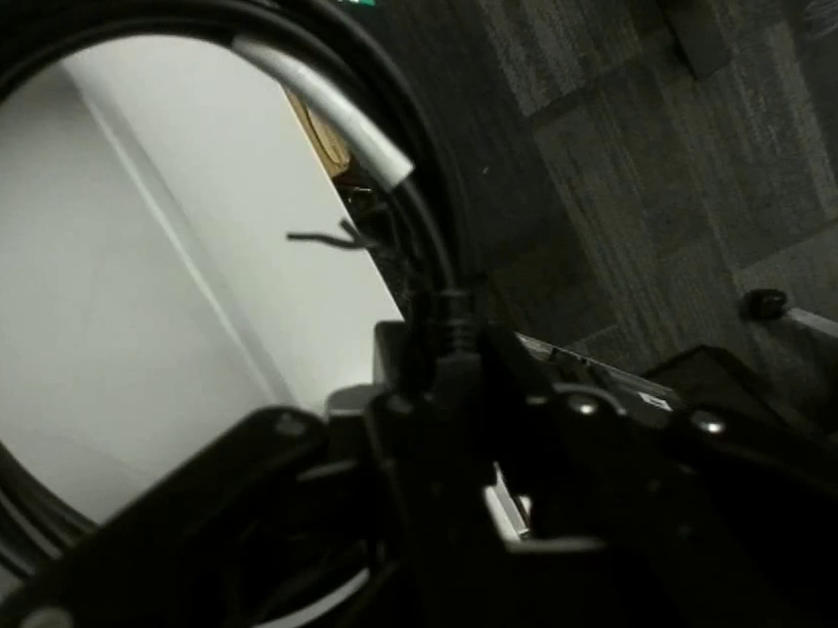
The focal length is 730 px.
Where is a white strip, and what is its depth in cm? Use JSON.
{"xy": [383, 159], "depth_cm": 14.7}
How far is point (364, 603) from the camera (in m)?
0.085
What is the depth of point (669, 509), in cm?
9.3
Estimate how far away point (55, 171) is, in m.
0.185
